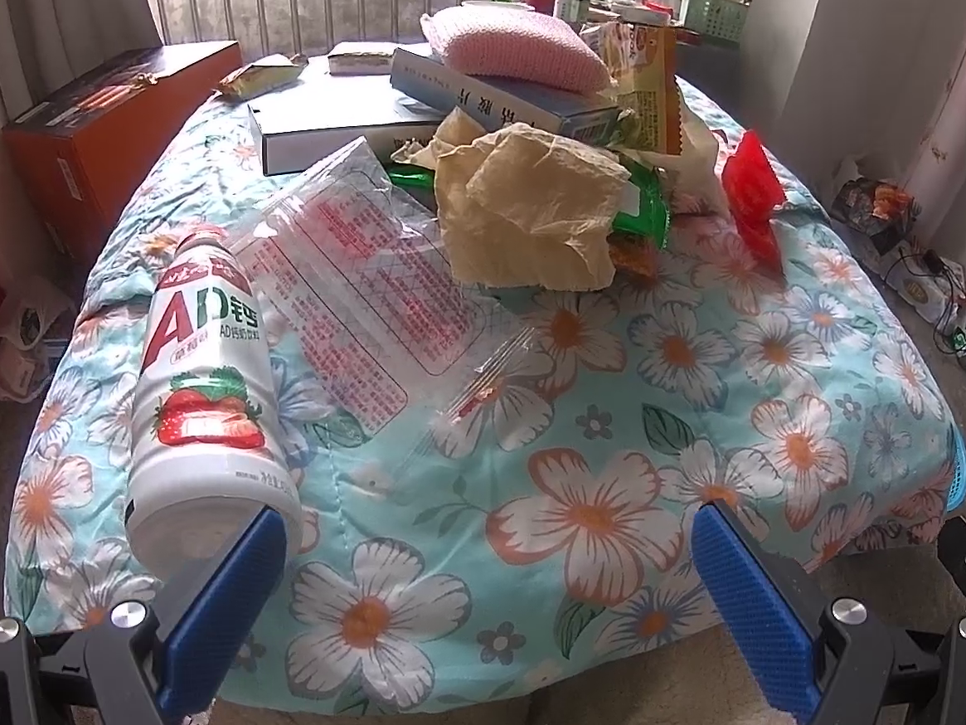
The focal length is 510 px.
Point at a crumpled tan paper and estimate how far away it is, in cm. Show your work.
Pixel: (528, 205)
Endpoints: (435, 196), (614, 219)
Size in pixels = √((614 - 435)² + (219 - 196)²) = 180 px
Actual size ≈ 7.5 cm
Depth = focal length · actual size / size in pixels = 510 · 7.5 / 180 = 21.2 cm
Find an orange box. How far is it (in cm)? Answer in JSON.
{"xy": [106, 123], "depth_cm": 64.2}
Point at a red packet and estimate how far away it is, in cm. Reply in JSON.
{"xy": [753, 188], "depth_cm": 33.7}
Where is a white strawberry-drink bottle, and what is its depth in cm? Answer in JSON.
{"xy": [205, 387], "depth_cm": 15.9}
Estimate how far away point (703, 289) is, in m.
0.300
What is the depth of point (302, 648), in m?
0.158
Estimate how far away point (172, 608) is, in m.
0.068
